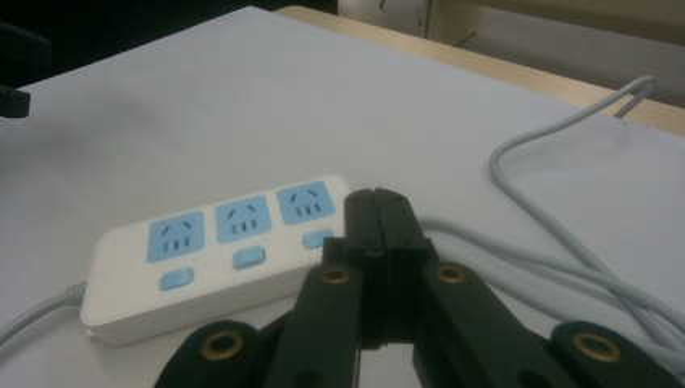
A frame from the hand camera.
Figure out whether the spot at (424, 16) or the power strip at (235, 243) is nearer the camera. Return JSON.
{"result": "power strip at (235, 243)"}

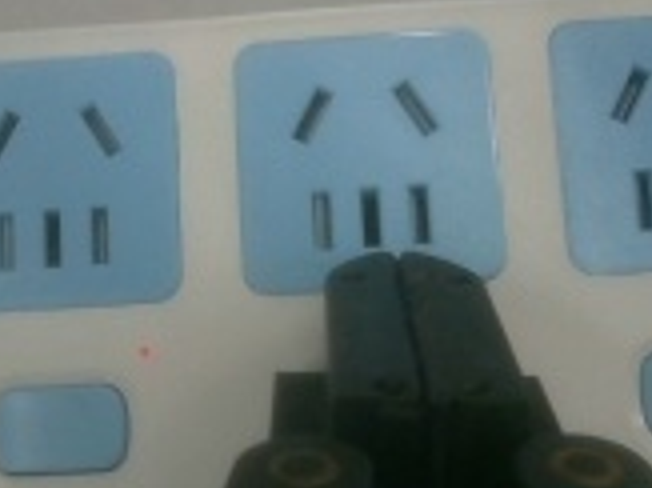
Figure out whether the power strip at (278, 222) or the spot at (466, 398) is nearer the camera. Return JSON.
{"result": "spot at (466, 398)"}

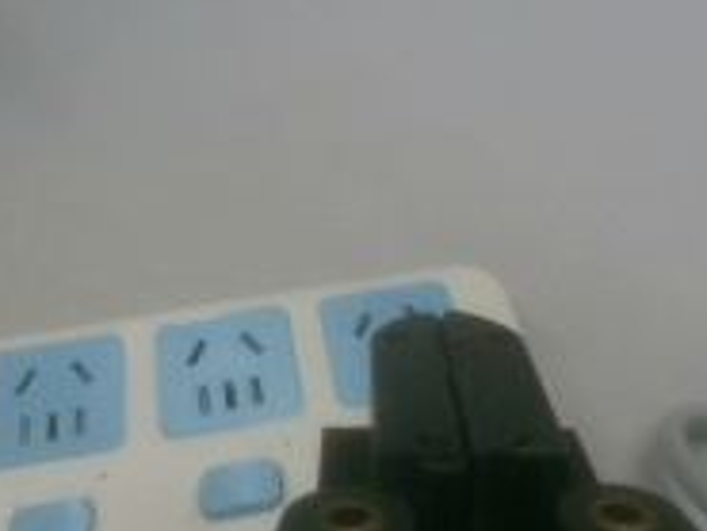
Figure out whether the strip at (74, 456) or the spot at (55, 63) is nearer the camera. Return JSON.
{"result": "strip at (74, 456)"}

